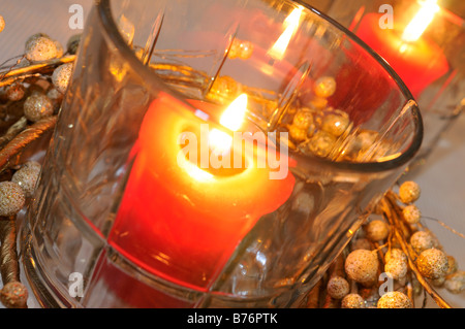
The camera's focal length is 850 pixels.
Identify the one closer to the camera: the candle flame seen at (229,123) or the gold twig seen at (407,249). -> Closer: the candle flame
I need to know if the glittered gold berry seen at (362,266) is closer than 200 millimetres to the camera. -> No
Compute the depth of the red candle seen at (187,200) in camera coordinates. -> The depth is 241 millimetres.
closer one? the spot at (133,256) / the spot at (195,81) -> The nearer one is the spot at (133,256).
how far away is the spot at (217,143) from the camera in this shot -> I'd estimate 227 millimetres.
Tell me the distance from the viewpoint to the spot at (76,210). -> Somewhere near 253 millimetres.
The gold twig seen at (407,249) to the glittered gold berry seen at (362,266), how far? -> Best guess: 33 millimetres.
